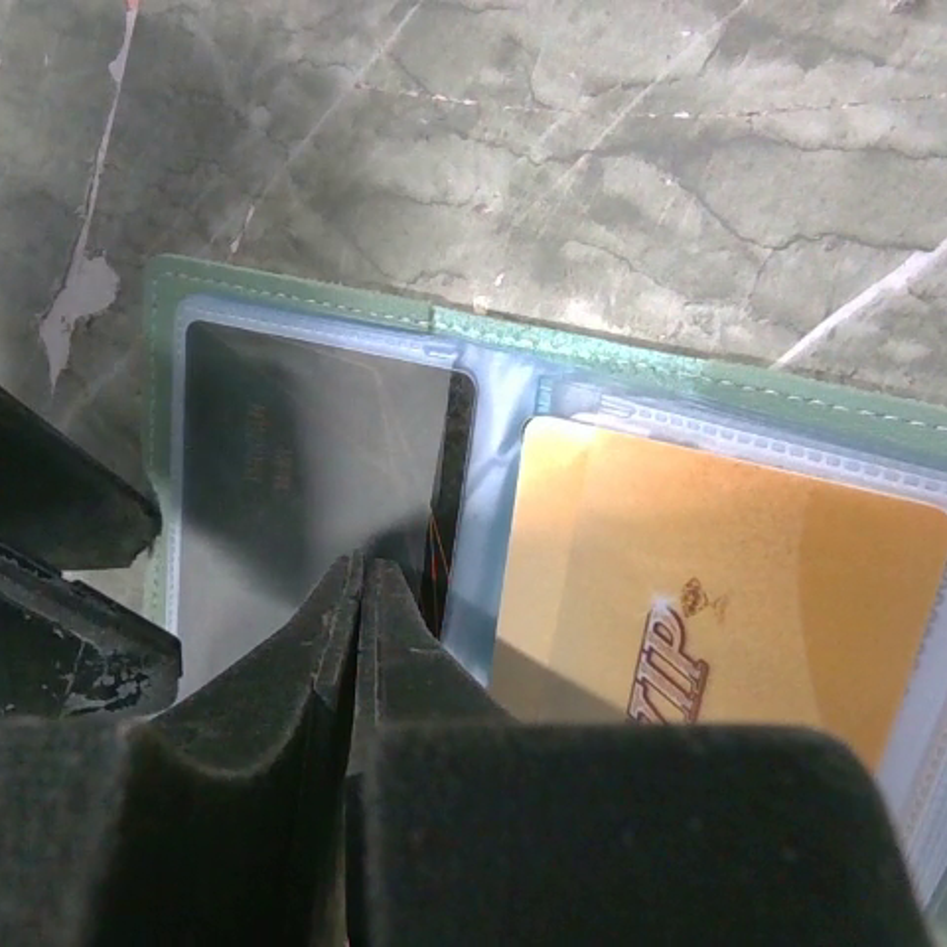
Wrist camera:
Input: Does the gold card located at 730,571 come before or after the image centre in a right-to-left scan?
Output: before
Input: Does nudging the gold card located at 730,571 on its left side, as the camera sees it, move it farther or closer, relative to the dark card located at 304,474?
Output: farther
